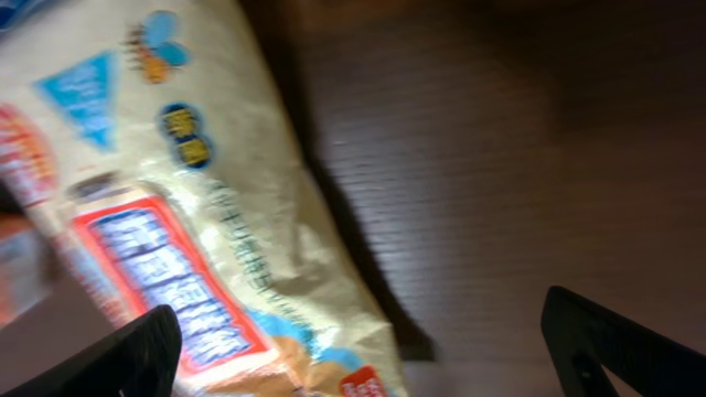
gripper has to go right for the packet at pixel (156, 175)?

no

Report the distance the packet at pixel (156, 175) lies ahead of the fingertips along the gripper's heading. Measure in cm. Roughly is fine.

4 centimeters

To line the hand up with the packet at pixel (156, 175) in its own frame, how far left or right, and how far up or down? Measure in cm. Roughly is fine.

left 6 centimeters, up 3 centimeters

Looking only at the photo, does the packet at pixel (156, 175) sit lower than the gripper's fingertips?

no

